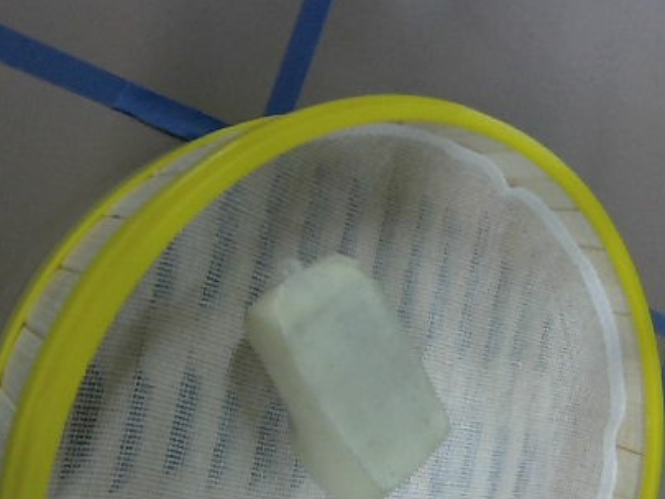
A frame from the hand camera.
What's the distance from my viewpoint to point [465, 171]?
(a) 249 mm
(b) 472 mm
(a) 249 mm
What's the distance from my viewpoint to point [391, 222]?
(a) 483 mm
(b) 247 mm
(b) 247 mm
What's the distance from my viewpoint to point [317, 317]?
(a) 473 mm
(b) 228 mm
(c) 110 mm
(b) 228 mm
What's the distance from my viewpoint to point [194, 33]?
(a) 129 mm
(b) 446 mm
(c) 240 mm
(c) 240 mm
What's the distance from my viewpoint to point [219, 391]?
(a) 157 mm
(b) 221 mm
(b) 221 mm
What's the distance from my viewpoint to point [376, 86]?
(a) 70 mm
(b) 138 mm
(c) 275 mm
(c) 275 mm
